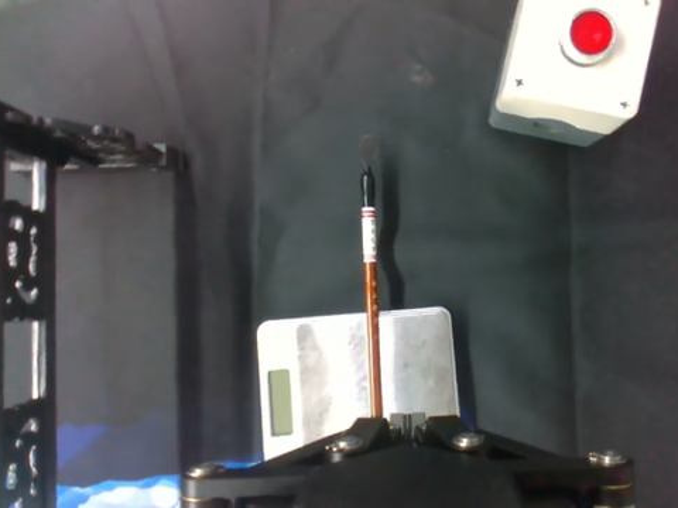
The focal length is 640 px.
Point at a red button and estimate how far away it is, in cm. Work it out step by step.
Position in the image: (592, 28)
Endpoints: (571, 33), (612, 33)
Size in the image = 612 - 571 = 41 px
Real size ≈ 2.2 cm
Depth = focal length * real size / size in the image = 640 * 2.2 / 41 = 34.3 cm
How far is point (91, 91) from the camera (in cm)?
43.2
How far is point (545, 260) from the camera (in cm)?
43.4
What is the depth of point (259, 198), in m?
0.432
